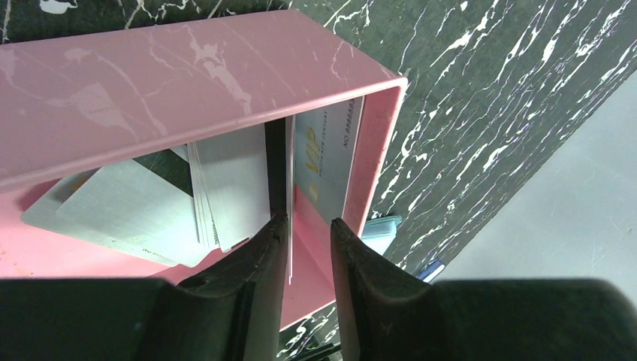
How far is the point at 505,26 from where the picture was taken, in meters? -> 0.236 meters or so.
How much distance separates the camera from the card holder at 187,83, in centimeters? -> The camera is 9.2 centimeters from the card holder at 187,83.
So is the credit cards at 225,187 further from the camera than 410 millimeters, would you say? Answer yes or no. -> no
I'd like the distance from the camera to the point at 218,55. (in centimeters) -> Depth: 10.4 centimeters.
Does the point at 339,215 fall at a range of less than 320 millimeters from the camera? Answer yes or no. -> yes
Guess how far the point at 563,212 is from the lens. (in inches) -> Close to 22.1 inches.
